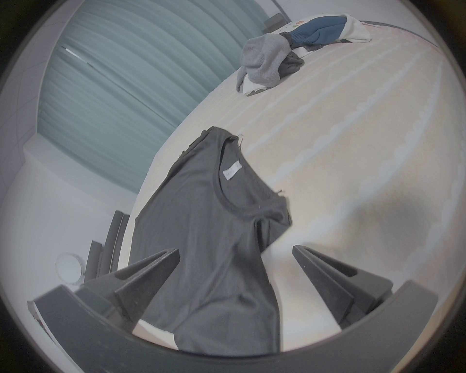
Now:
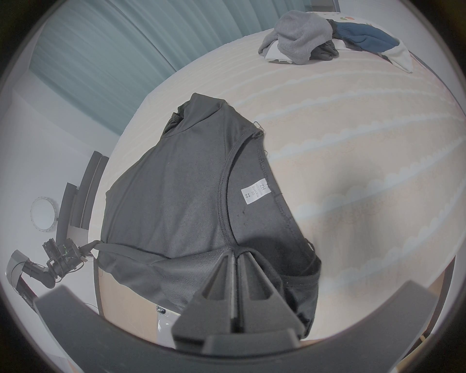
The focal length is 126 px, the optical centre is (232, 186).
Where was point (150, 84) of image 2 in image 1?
[156, 143]
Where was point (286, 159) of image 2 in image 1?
[284, 179]
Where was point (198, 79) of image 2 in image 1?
[194, 130]
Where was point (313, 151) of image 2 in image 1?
[309, 162]
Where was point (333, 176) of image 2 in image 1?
[339, 179]
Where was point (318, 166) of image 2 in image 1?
[319, 175]
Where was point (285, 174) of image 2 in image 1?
[287, 195]
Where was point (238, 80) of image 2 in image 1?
[226, 121]
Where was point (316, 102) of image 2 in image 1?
[298, 114]
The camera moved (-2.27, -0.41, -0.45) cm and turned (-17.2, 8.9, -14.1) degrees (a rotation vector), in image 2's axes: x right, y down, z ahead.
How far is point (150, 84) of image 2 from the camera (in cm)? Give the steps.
Match in image 1: (156, 143)
Lens distortion: too large to triangulate
Depth by eye ≈ 107.2 cm
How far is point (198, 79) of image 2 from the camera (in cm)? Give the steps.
Match in image 1: (194, 130)
Lens distortion: too large to triangulate
Depth by eye ≈ 40.4 cm
